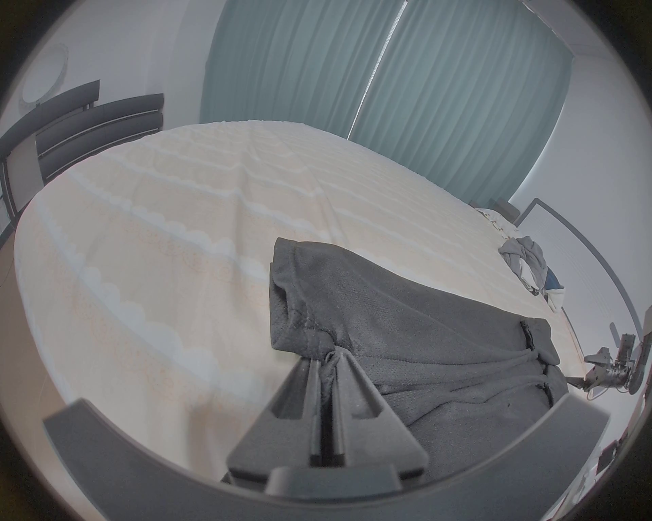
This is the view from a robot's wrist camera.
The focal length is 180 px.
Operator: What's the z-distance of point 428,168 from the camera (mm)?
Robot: 1326mm
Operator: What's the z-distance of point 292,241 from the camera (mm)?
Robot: 159mm
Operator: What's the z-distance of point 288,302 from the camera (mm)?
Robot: 103mm
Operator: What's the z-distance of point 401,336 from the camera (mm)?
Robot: 115mm
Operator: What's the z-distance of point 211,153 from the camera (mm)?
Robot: 248mm
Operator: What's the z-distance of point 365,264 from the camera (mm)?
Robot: 153mm
